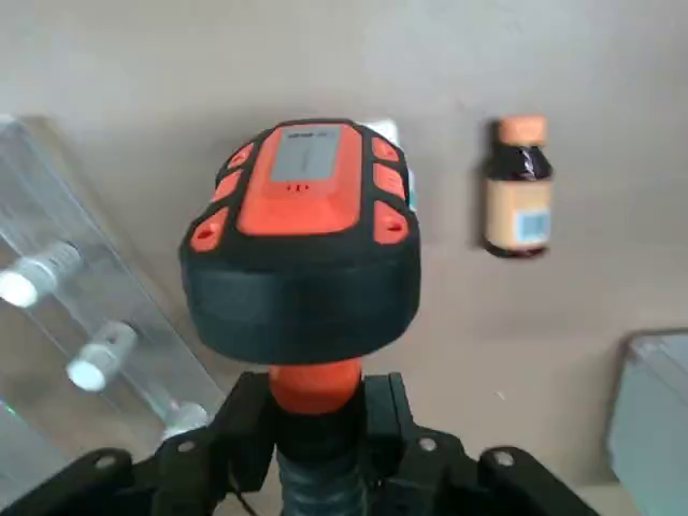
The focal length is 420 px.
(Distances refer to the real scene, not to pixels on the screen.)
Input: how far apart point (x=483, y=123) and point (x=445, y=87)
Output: 1.5 inches.
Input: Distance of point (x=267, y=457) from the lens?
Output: 4.7 inches.
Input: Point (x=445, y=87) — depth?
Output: 11.4 inches.
